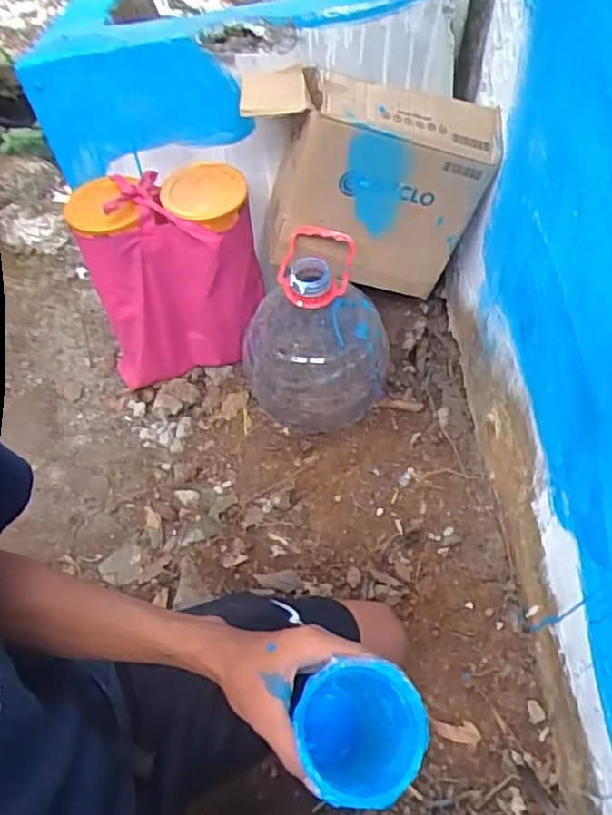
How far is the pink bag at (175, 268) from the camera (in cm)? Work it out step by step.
Edges: (121, 176), (175, 378)
True span ≈ 34.9 cm
Span in the image = √((175 − 121)² + (378 − 176)²) = 209 px
Focal length ≈ 630 px
Distance = focal length × true span ÷ span in the image = 630 × 34.9 ÷ 209 = 105.2 cm
